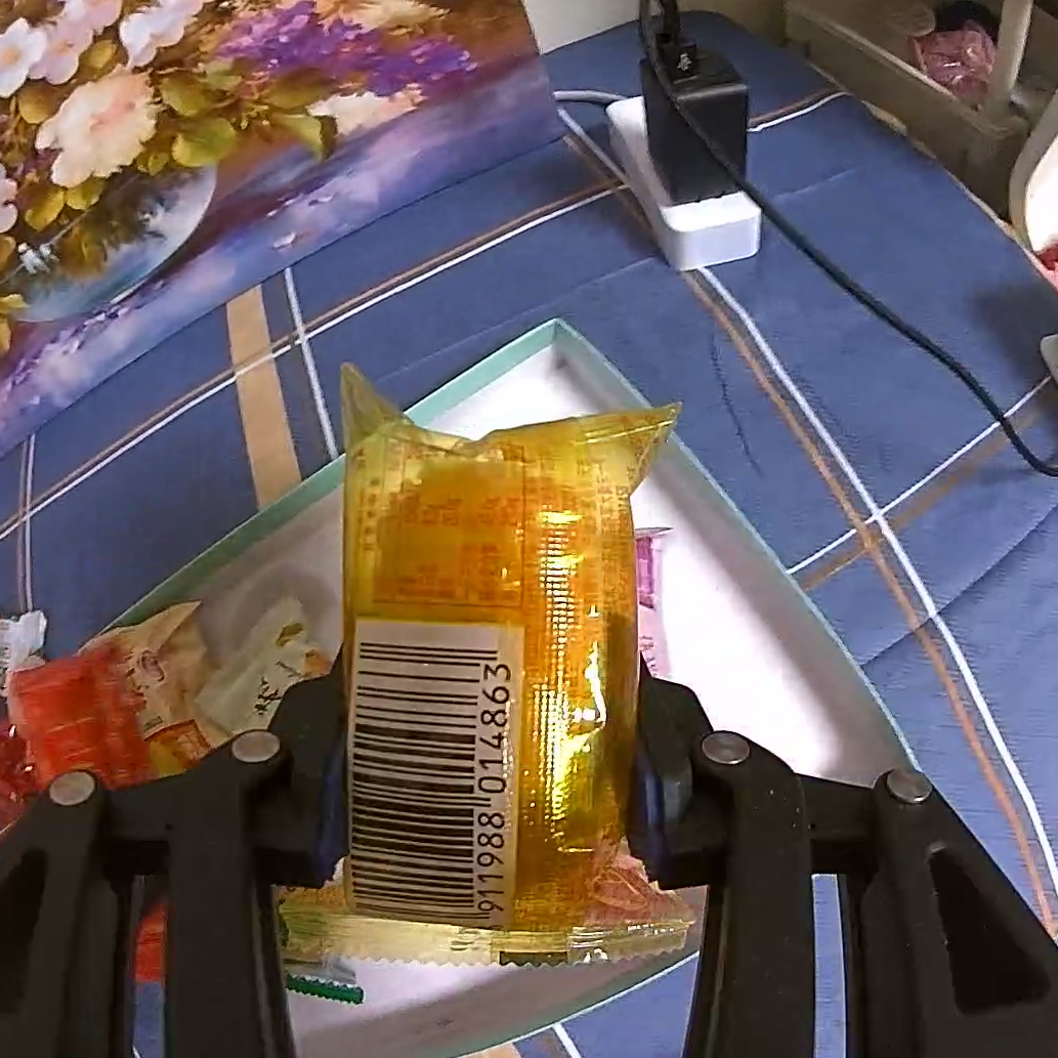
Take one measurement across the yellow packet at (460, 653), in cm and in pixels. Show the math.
Physical size ~ 4.4 cm
Endpoints: (345, 639), (637, 675)
Apparent size = sqrt((637 - 345)**2 + (675 - 639)**2) = 294 px
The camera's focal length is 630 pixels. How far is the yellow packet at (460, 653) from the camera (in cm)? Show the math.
Depth = focal length * physical size / apparent size = 630 * 4.4 / 294 = 9.4 cm
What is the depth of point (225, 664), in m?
0.249
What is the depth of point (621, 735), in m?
0.086
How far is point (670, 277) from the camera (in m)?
0.291
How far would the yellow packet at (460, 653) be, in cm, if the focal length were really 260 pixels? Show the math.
Depth = focal length * physical size / apparent size = 260 * 4.4 / 294 = 3.9 cm
